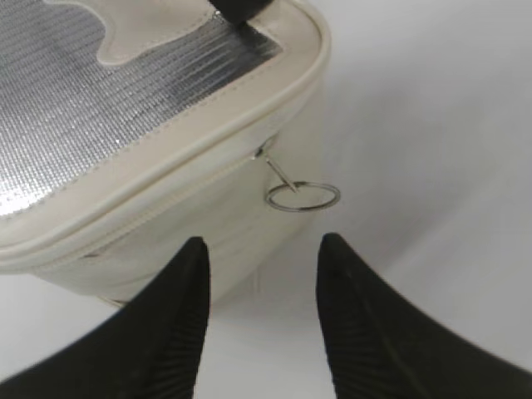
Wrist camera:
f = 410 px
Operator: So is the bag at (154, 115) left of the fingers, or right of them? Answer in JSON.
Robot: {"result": "left"}
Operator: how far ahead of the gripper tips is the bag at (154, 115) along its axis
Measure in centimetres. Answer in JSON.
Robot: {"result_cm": 2.6}
